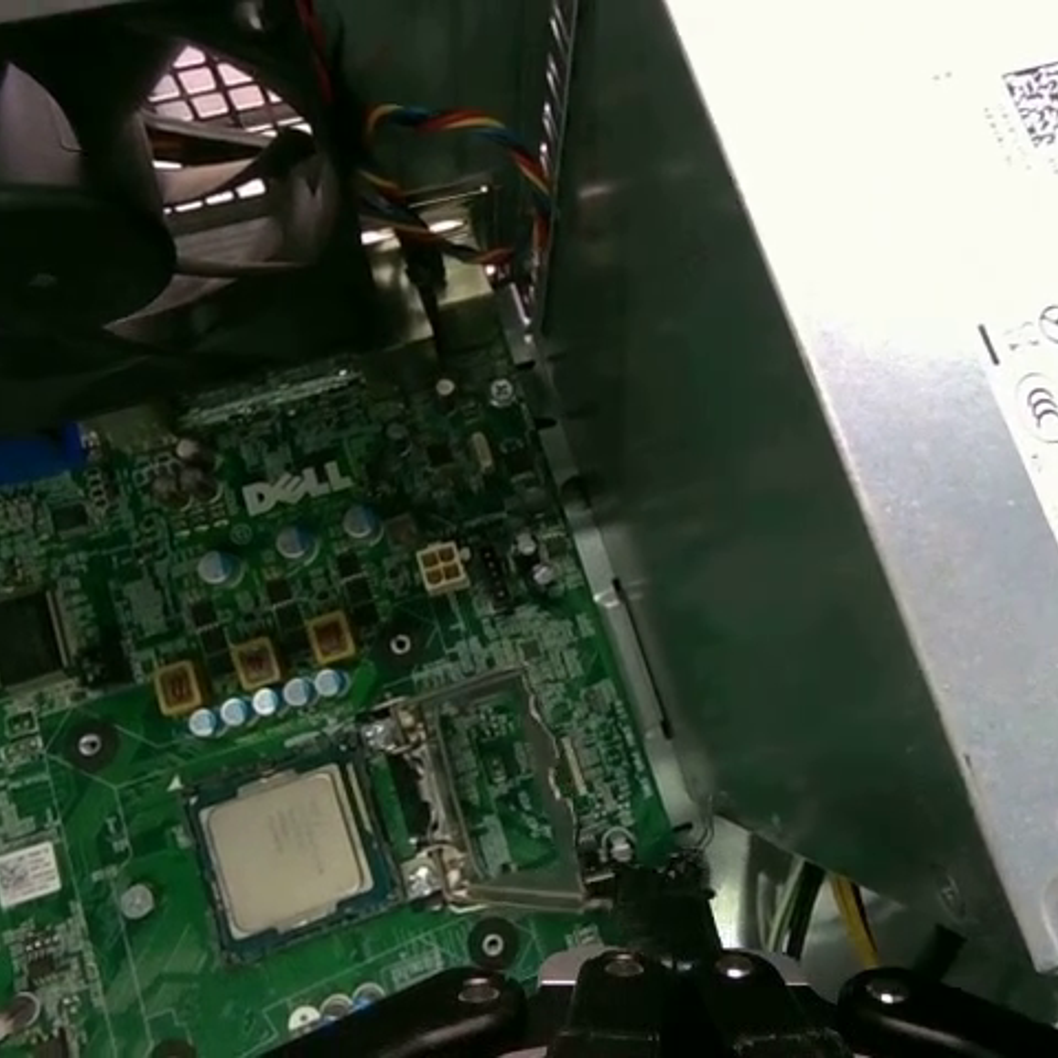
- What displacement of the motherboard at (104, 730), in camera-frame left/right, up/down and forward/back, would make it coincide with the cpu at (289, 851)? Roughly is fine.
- right 2 inches, down 1 inch, back 0 inches
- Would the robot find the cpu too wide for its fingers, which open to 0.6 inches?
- yes
